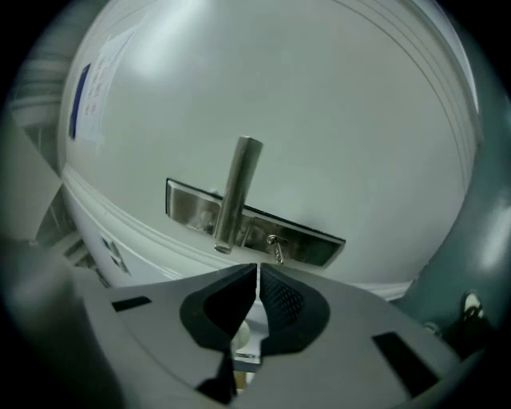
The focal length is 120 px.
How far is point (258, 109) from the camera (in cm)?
12.7
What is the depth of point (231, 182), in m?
0.097
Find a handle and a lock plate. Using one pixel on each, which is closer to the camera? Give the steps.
Handle: pixel (247, 152), depth ≈ 8.6 cm
Lock plate: pixel (190, 206), depth ≈ 17.6 cm
Compare the depths: 8.6 < 17.6
Closer: handle
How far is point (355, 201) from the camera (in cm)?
16.1
